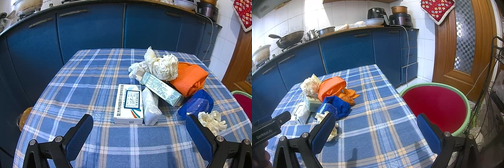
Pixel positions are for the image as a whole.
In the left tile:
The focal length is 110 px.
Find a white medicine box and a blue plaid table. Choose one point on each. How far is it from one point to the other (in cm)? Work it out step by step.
White medicine box: pixel (129, 105), depth ≈ 19.4 cm
Blue plaid table: pixel (89, 86), depth ≈ 25.4 cm
Difference across the image ≈ 11.1 cm
Depth difference = 25.4 − 19.4 = 6.0 cm
Total distance = √(difference across the image² + depth difference²) = √(11.1² + 6.0²) = 12.6 cm
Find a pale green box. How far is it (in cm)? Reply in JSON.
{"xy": [161, 88], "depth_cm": 19.4}
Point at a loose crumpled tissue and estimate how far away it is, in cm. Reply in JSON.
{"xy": [212, 120], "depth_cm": 14.9}
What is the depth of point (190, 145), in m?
0.149
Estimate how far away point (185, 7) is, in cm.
69.1
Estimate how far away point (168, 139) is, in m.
0.161
